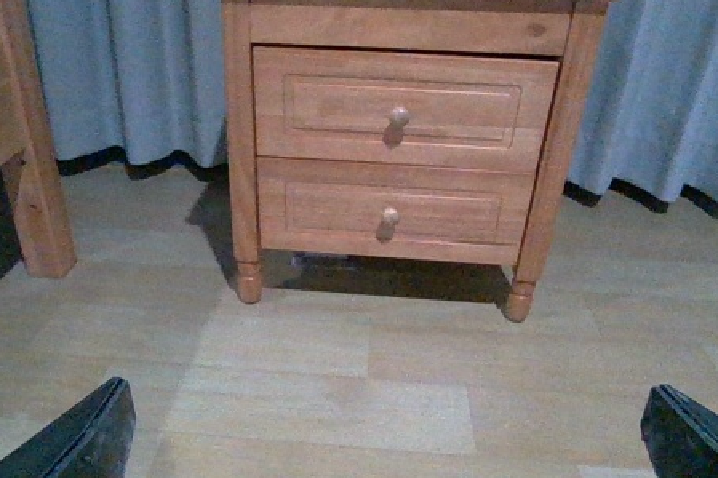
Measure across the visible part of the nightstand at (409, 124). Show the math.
True size ≈ 44.5 cm
Endpoints: (227, 111), (575, 136)
Size in pixels = √((575 − 227)² + (136 − 111)²) = 349 px
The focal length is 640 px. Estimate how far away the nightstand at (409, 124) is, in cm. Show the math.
Distance = focal length × true size / size in pixels = 640 × 44.5 / 349 = 81.6 cm
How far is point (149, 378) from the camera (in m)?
0.848
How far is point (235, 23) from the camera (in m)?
0.776
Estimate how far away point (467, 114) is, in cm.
81.9
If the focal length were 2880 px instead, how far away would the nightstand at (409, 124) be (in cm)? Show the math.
Distance = focal length × true size / size in pixels = 2880 × 44.5 / 349 = 367.2 cm
